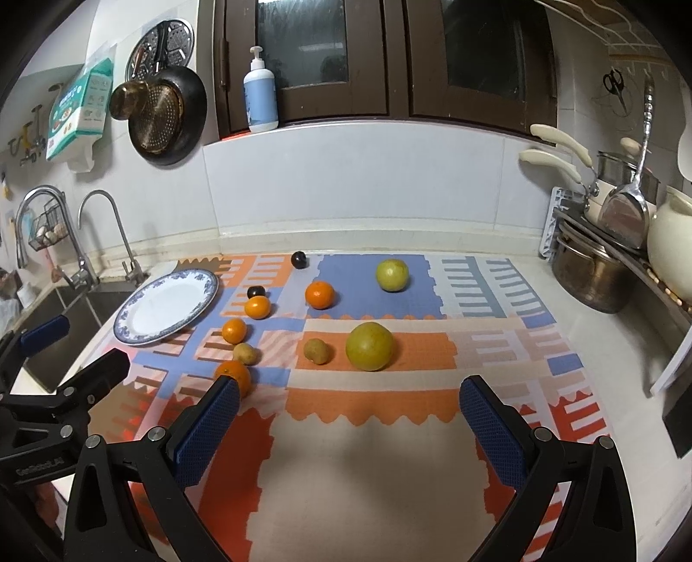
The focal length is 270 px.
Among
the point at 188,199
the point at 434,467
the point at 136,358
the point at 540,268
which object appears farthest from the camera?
the point at 188,199

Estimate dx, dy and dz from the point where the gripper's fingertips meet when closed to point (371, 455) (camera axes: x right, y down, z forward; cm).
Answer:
(1.7, 9.6, 6.7)

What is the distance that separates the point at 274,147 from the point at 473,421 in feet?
1.63

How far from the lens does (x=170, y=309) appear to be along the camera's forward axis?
378 millimetres

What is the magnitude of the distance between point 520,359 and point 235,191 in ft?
1.82

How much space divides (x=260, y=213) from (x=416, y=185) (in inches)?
12.09

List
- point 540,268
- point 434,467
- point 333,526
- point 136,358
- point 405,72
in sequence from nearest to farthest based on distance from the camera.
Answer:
1. point 333,526
2. point 434,467
3. point 136,358
4. point 405,72
5. point 540,268

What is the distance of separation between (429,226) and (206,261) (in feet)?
1.51

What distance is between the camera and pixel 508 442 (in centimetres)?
6.3

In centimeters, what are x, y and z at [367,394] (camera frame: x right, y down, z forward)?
(1.7, 9.4, 25.0)

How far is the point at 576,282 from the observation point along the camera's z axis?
0.34m

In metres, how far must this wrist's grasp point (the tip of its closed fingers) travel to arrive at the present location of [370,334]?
0.13

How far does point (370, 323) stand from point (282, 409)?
0.12 metres

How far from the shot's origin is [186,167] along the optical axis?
0.43 m

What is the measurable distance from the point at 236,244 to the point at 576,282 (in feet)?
2.19

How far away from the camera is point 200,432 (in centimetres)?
7.0

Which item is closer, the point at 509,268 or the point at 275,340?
the point at 275,340

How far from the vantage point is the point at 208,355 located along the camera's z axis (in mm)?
297

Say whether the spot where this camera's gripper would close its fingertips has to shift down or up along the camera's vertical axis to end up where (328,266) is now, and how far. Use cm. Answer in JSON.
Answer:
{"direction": "up", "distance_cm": 9.0}

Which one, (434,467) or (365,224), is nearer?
(434,467)

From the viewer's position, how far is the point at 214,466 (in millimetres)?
181

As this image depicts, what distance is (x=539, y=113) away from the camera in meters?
0.36

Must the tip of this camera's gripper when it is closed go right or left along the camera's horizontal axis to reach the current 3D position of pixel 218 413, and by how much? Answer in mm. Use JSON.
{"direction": "left", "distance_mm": 50}

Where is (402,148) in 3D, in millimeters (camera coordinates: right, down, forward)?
(92, -261, 408)

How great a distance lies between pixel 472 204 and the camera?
0.45 meters

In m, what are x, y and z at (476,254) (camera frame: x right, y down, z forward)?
(0.252, -0.086, 0.484)

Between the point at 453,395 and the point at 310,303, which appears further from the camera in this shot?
the point at 310,303
